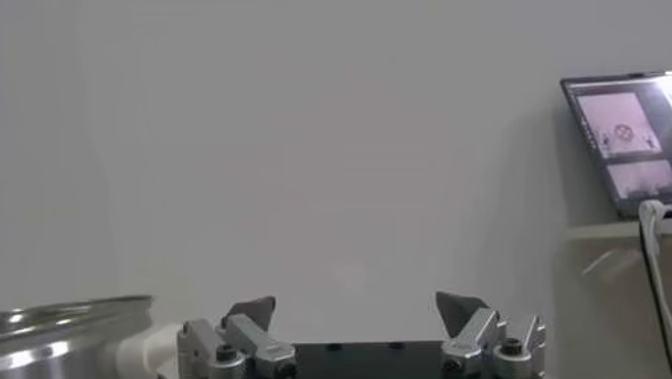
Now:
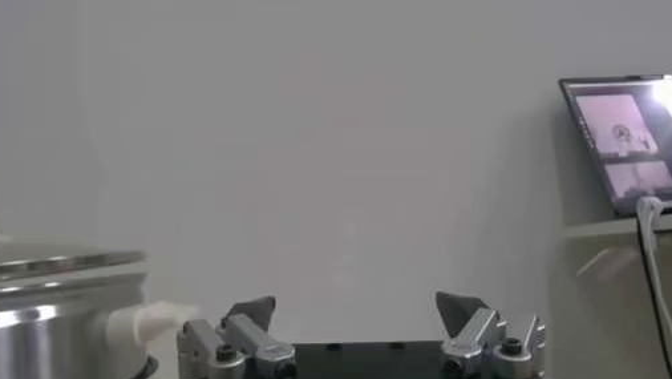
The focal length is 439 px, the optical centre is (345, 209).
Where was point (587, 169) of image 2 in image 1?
[590, 169]
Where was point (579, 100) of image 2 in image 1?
[581, 100]
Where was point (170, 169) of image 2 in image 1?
[174, 180]
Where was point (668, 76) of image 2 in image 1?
[671, 72]
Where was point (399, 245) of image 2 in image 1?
[402, 249]
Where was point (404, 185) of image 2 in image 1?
[406, 190]
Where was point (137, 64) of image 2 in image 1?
[138, 76]
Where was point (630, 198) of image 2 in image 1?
[632, 200]
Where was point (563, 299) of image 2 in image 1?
[567, 299]
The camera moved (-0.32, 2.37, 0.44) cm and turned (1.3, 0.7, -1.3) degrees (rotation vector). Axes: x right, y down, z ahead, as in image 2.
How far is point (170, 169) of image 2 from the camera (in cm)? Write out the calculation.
Match in image 1: (174, 180)
Lens distortion: small
Without the rotation = (174, 180) rotated by (-1.3, -0.7, 1.3) degrees = (169, 186)
Parallax in y = 186 - 169 = 17 px
Pixels from centre = 186 - 209 = -23 px
Depth = (focal length * move down - pixels from centre * move ahead) / parallax = (439 * 2.37 - (-23) * 0.44) / 17 = (1040.43 - (-10.12)) / 17 = 1050.55 / 17 = 61.8 cm
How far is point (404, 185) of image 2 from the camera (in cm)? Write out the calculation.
Match in image 1: (406, 190)
Lens distortion: small
Without the rotation = (406, 190) rotated by (-1.3, -0.7, 1.3) degrees = (401, 201)
Parallax in y = 201 - 185 = 16 px
Pixels from centre = 201 - 209 = -8 px
Depth = (focal length * move down - pixels from centre * move ahead) / parallax = (439 * 2.37 - (-8) * 0.44) / 16 = (1040.43 - (-3.52)) / 16 = 1043.95 / 16 = 65.2 cm
